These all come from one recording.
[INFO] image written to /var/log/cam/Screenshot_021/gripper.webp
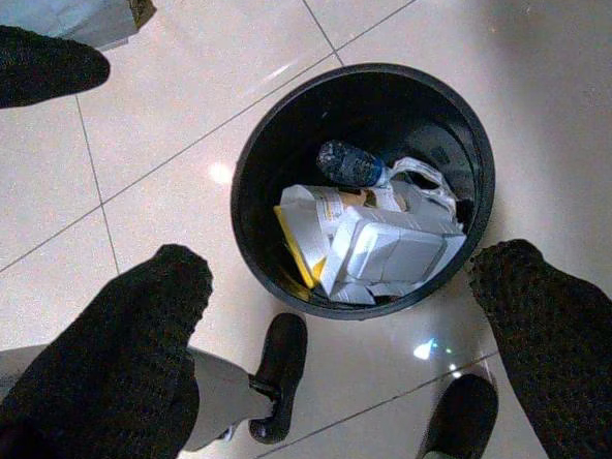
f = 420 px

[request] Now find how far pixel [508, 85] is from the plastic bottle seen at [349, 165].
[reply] 28.7 cm
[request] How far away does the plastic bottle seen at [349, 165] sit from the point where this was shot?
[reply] 48.1 cm
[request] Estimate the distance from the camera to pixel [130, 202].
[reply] 81.5 cm
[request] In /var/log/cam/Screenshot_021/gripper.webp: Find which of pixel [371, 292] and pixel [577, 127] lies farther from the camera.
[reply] Pixel [577, 127]
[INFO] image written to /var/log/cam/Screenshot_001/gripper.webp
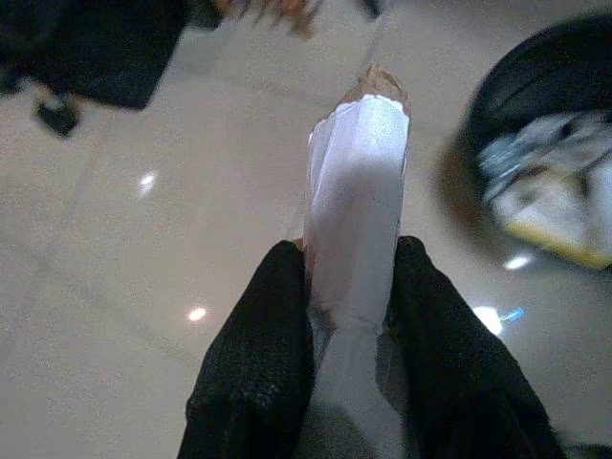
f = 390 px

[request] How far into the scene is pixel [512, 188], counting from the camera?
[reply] 43.3 cm
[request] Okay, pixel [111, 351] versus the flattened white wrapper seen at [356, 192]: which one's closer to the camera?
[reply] The flattened white wrapper seen at [356, 192]
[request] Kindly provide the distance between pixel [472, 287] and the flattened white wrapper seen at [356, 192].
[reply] 55.8 cm
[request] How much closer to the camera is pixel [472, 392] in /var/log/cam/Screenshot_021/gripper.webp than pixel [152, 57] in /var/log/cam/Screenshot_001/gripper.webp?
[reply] 29.6 cm
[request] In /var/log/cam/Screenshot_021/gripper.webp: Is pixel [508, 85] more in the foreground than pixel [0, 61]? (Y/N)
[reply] N
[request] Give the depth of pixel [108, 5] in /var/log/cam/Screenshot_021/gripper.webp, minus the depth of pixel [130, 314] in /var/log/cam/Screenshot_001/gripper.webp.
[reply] -60.2 cm
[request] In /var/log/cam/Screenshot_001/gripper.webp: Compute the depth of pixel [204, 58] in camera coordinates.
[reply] 82.6 cm
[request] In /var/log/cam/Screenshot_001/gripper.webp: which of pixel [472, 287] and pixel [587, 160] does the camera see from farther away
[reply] Pixel [472, 287]
